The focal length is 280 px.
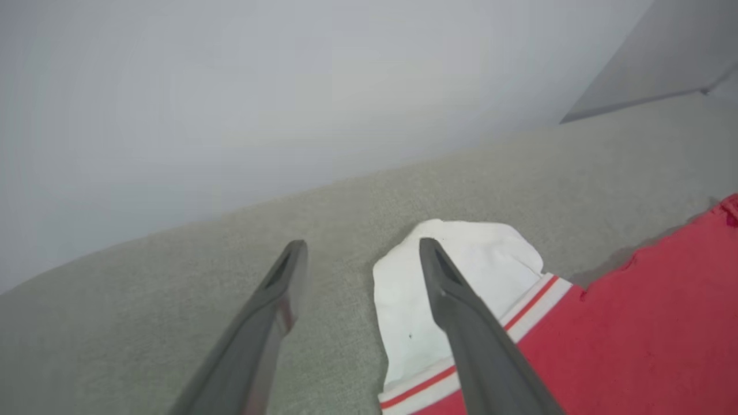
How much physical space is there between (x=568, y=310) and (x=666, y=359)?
79 mm

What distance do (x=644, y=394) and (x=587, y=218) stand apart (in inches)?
5.72

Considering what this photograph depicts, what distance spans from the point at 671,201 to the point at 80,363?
0.544 metres

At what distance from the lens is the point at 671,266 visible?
236 mm

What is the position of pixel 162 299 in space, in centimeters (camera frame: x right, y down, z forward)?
(-15.2, 7.6, 20.6)

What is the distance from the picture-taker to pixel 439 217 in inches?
10.05

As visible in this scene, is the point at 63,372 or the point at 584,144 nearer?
the point at 63,372

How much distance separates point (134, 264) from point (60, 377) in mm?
85

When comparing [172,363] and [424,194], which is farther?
[424,194]

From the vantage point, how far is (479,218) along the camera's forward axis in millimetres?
258

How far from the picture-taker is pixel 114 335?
0.627 ft

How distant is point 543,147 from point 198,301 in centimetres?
37.4

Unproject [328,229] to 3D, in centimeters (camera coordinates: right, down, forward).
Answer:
(-3.2, 2.7, 24.4)

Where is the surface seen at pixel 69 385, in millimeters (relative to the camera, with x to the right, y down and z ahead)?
(-197, 125, 173)

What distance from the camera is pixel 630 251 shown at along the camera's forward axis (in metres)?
0.245

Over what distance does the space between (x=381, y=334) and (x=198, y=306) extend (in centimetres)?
13.5

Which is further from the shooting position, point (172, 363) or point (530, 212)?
point (530, 212)

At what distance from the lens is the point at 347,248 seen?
0.772ft

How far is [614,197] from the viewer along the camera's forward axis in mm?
281

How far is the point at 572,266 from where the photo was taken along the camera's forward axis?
0.234 meters

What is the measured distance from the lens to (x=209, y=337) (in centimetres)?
19.3
